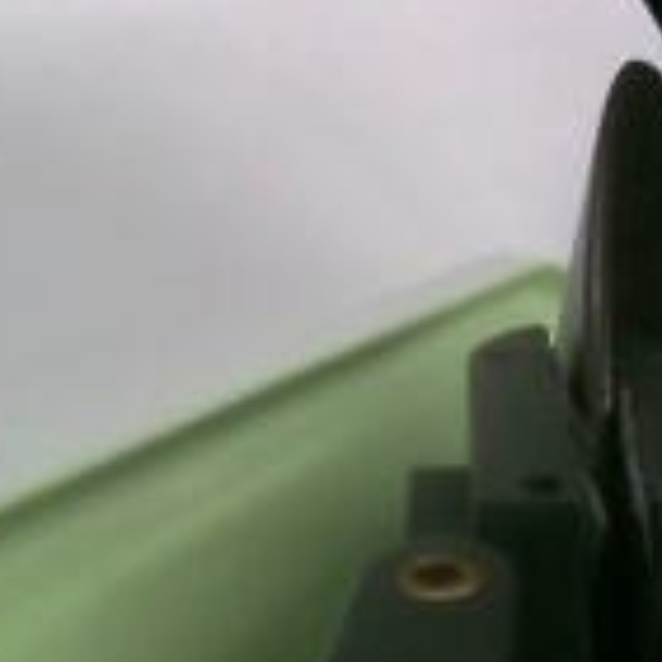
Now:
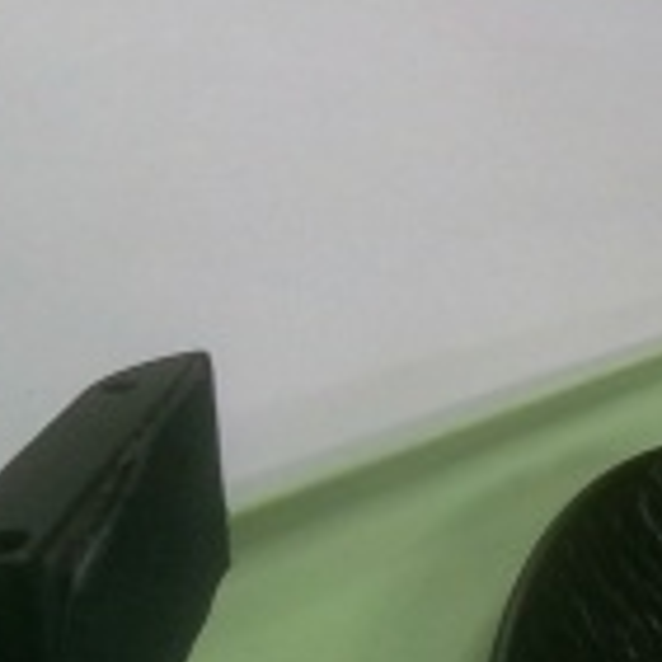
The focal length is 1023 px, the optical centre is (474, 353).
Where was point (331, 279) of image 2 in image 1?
out of view
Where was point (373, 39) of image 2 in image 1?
out of view
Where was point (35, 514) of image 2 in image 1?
on the gripper
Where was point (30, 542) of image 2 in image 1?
on the gripper
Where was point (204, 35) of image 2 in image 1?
out of view
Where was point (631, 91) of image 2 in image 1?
out of view
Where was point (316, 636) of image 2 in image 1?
out of view
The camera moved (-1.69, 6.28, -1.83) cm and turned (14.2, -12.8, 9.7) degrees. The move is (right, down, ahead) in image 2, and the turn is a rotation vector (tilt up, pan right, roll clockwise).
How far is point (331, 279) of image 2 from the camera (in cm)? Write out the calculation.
Match in image 1: out of view, so can't triangulate
Depth ≈ 25.0 cm
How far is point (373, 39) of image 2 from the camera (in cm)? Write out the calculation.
Match in image 1: out of view, so can't triangulate
Depth ≈ 34.3 cm
